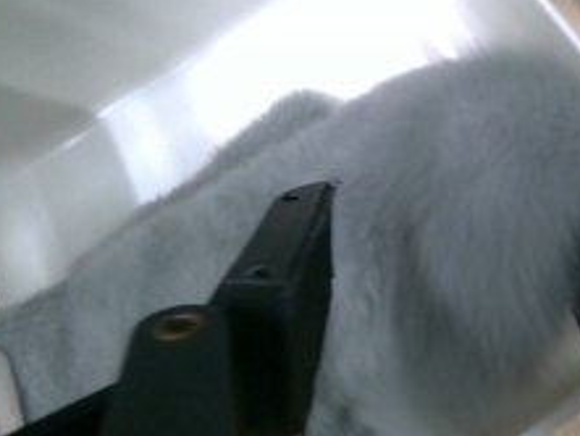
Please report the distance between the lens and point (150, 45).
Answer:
Looks like 25.3 cm.
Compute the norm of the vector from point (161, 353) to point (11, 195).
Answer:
It's about 23.4 cm.
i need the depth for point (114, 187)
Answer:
It's about 26.1 cm away.
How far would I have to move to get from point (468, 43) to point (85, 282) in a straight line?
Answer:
Roughly 16.5 cm in a straight line.
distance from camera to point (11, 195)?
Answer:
Close to 27.4 cm.
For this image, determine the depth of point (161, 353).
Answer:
Depth: 6.7 cm.
